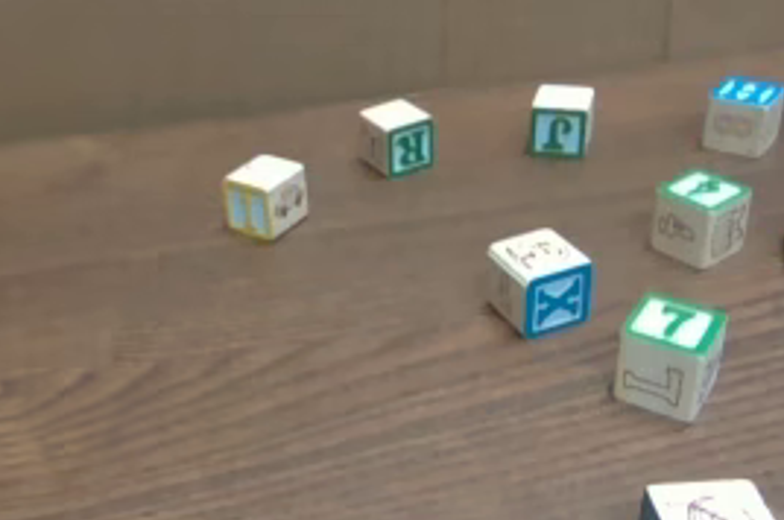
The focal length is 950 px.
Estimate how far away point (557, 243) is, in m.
0.391
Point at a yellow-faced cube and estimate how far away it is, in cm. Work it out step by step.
Pixel: (267, 194)
Endpoints: (264, 156), (264, 238)
Apparent size = 238 - 156 = 82 px
Real size ≈ 4.1 cm
Depth = focal length * real size / apparent size = 950 * 4.1 / 82 = 47.5 cm
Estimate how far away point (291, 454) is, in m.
0.346
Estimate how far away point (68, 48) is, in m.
0.610
